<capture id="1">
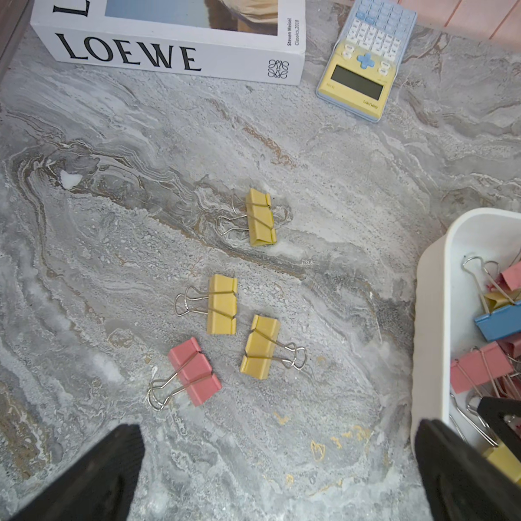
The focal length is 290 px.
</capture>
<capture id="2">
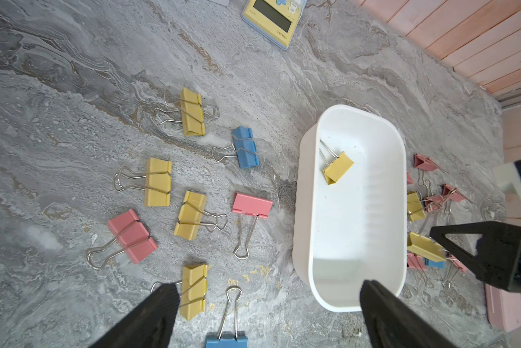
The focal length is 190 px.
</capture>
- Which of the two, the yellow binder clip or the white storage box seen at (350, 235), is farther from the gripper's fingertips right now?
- the white storage box
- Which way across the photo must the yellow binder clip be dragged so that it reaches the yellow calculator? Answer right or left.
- right
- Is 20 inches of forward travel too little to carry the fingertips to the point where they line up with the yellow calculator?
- no
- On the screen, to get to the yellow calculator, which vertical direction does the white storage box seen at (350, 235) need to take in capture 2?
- up
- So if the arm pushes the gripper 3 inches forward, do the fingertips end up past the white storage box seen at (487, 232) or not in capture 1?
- no
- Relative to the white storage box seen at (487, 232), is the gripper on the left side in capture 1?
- yes
